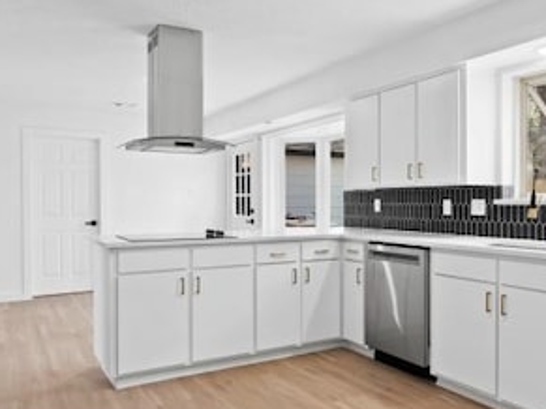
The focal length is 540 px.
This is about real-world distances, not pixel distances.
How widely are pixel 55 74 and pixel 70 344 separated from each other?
2.50m

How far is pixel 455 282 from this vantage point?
3207mm

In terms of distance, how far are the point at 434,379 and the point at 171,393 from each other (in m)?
1.66

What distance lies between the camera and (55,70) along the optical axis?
500 cm

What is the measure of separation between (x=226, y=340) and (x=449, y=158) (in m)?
1.99

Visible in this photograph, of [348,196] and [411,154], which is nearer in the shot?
[411,154]

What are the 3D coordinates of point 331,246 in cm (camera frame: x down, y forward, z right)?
(33, 421, 46)

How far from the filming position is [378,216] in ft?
16.1

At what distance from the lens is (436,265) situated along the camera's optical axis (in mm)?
3349

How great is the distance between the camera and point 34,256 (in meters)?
6.54

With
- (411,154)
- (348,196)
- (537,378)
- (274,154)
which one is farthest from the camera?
(274,154)

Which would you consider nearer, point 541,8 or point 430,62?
point 541,8

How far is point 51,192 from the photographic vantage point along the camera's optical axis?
264 inches

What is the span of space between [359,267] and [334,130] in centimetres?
245

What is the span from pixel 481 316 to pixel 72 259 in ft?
17.3

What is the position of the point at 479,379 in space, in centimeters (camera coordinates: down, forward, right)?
(100, 302, 118)

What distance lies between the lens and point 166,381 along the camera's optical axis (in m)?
3.51

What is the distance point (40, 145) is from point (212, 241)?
397 cm

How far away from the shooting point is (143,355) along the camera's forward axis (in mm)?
3439

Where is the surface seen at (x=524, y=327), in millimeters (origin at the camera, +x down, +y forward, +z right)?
(642, 2758, 1317)

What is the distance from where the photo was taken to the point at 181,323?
11.7 ft

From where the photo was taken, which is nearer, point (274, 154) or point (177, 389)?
point (177, 389)

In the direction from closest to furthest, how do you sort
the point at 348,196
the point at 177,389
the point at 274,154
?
1. the point at 177,389
2. the point at 348,196
3. the point at 274,154
